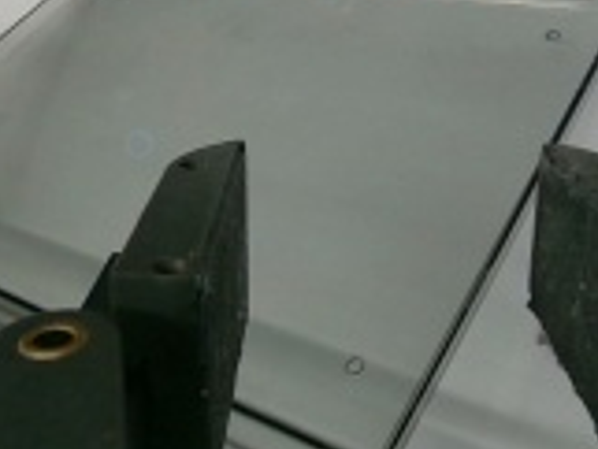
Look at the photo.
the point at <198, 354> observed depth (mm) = 76
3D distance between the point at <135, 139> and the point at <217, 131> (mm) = 27
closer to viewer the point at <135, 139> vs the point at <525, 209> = point at <525, 209>
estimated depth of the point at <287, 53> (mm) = 221
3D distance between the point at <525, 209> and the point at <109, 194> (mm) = 116
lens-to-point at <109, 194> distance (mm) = 224
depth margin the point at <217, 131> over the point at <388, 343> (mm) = 48
